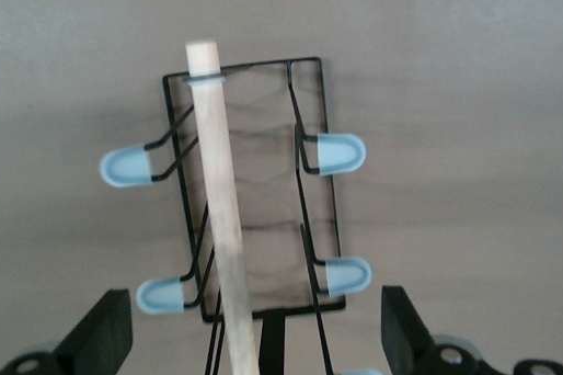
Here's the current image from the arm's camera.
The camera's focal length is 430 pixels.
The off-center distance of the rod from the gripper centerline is 0.8 in left.
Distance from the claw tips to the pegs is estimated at 3.2 in.
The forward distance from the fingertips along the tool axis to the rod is 1.1 in.
